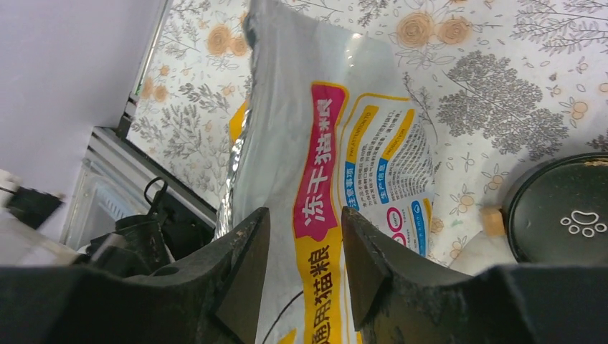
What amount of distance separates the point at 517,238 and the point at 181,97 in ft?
1.601

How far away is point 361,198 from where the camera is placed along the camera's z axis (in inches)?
8.48

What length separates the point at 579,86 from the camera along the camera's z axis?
0.290m

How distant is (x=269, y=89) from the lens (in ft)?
0.478

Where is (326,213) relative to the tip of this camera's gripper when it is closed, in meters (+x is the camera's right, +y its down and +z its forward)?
(0.012, 0.005, 0.035)

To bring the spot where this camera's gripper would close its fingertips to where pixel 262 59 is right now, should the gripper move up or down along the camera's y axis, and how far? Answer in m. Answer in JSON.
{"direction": "up", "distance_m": 0.072}

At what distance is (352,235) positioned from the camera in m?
0.117

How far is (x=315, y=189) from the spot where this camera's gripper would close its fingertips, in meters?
0.031

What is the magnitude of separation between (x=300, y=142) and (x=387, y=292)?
10.9 cm

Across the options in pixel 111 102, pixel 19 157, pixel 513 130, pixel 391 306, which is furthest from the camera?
pixel 111 102

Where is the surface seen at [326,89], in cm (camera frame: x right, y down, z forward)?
(1.2, -5.0, 18.2)

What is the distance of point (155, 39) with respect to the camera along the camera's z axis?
540 mm

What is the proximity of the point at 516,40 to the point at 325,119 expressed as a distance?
25.9 cm

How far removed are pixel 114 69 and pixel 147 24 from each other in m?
0.104

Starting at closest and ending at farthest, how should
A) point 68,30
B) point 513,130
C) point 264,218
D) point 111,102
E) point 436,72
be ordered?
point 264,218
point 513,130
point 436,72
point 68,30
point 111,102

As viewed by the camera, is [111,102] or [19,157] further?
[111,102]

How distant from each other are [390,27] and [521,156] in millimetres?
201

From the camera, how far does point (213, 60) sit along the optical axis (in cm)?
46.8

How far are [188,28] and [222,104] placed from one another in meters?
0.142

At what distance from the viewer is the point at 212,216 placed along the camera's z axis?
0.479 meters

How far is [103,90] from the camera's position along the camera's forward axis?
1.878 ft

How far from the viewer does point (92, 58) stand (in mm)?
529

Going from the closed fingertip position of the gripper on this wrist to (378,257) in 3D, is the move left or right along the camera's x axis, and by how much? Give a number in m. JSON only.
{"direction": "right", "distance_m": 0.020}

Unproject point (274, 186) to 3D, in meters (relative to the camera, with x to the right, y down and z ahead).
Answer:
(-0.016, 0.006, 0.155)

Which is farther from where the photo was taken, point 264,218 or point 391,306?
point 264,218

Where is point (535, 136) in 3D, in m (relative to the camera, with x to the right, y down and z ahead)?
(0.229, -0.039, 0.306)

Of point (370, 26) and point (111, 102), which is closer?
point (370, 26)
